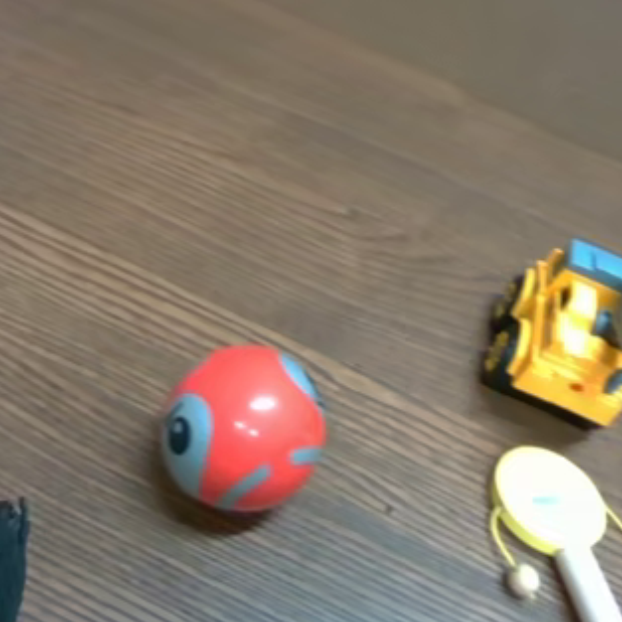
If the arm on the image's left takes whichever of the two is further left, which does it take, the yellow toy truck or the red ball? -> the red ball
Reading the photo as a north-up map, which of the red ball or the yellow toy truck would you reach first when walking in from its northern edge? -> the yellow toy truck
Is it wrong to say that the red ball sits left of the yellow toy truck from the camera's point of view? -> no
